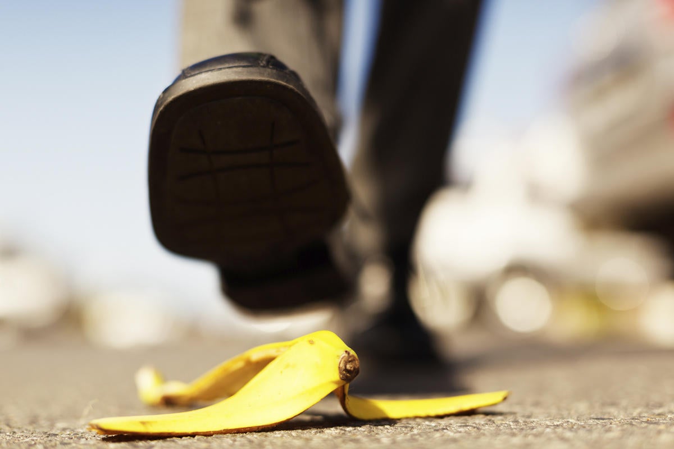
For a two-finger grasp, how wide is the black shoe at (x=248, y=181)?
122mm
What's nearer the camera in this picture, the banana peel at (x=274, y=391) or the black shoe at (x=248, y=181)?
the banana peel
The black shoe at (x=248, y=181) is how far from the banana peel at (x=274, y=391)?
152mm
